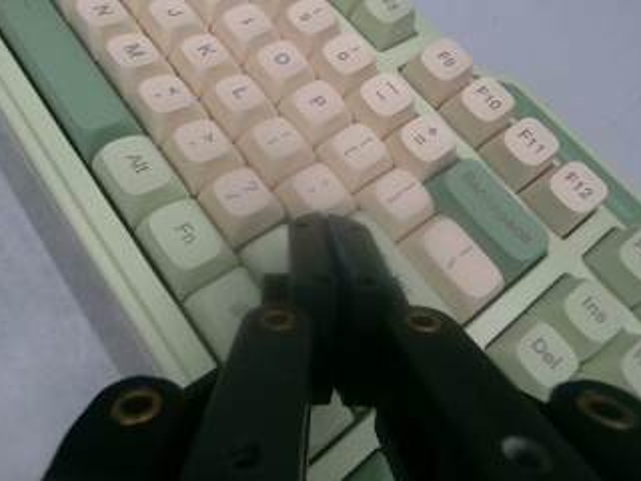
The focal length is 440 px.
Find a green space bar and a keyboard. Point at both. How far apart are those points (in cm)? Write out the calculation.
Green space bar: at (87, 105), depth ~ 11.8 cm
Keyboard: at (213, 117), depth ~ 12.8 cm
Offset in the image plane ~ 3.3 cm
Depth offset = 12.8 - 11.8 = 1.0 cm
Distance = sqrt(offset in the image plane**2 + depth offset**2) = sqrt(3.3**2 + 1.0**2) = 3.4 cm
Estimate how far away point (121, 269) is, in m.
0.11
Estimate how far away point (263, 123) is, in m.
0.12
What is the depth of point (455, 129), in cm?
13.9
